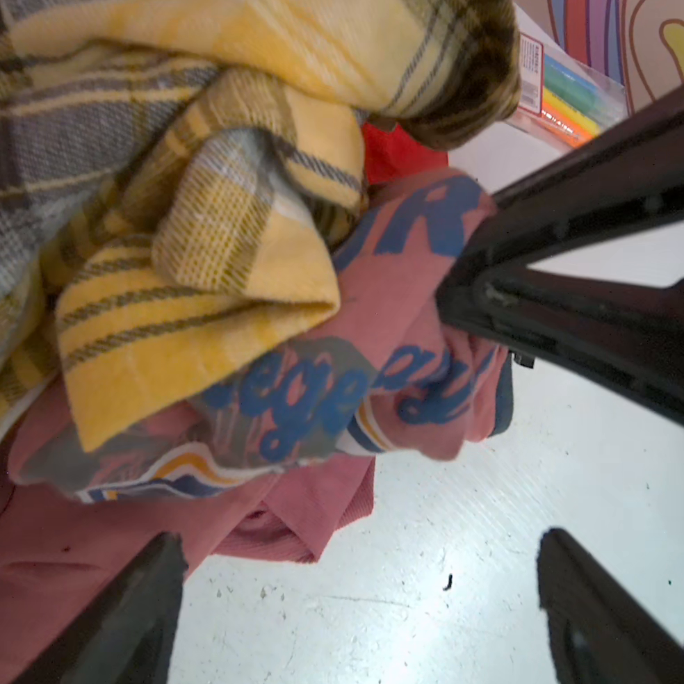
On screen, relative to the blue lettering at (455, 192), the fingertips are lower.
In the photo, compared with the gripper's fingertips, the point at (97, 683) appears lower.
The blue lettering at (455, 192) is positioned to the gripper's right.
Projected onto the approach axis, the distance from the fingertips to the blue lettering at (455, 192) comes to 0.049 metres.
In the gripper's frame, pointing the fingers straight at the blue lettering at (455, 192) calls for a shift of 0.025 metres right and 0.058 metres up.
